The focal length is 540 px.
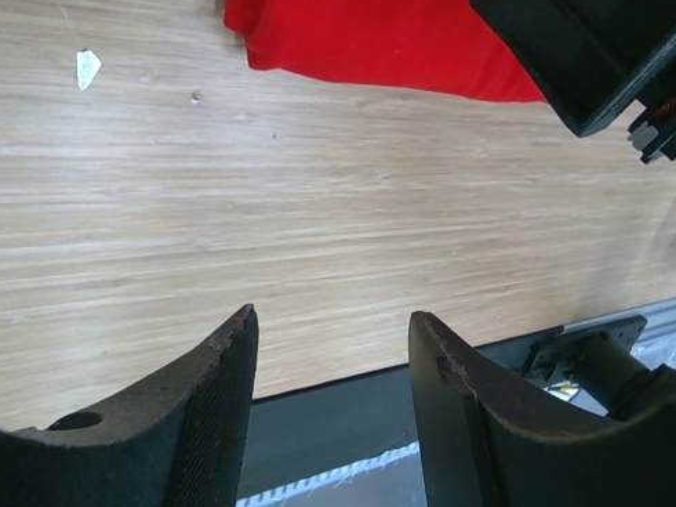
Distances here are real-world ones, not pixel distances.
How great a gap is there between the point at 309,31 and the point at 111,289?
16.4cm

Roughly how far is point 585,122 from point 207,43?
160 millimetres

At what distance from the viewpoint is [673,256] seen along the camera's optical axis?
0.597 meters

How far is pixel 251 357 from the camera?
0.443 ft

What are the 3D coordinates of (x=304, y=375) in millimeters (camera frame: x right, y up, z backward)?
(-24, -88, -395)

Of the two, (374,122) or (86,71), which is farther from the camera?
(374,122)

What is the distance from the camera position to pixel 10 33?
203 mm

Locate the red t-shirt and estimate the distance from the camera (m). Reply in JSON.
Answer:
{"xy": [377, 0], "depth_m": 0.226}

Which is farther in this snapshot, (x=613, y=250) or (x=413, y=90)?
(x=613, y=250)

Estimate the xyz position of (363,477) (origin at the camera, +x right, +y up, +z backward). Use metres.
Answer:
(0.024, -0.211, -0.512)

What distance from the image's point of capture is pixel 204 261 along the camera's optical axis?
0.986 ft

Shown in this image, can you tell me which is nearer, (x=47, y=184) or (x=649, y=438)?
(x=649, y=438)

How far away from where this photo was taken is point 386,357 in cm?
43.3

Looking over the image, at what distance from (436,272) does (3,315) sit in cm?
27.6

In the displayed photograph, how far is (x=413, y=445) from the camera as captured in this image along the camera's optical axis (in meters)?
0.525

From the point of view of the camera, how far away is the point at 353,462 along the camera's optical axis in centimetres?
48.8

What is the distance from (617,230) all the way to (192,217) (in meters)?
0.405

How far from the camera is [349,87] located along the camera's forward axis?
285 millimetres
